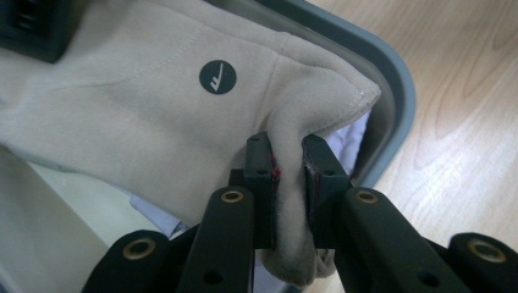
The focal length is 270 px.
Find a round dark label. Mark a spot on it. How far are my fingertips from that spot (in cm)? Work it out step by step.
Where the fingertips would meet: pixel (283, 161), depth ≈ 11.2 cm
Round dark label: pixel (218, 76), depth ≈ 13.5 cm
Forward = object depth − fingertip depth = 13.5 − 11.2 = 2.3 cm
Right of the fingertips ≈ -3.1 cm
Down from the fingertips ≈ -4.2 cm
Straight-line distance = √(forward² + right² + down²) = √(2.3² + (-3.1)² + (-4.2)²) = 5.7 cm
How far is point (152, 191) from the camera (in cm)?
13.9
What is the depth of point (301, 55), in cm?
11.5
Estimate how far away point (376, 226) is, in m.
0.060
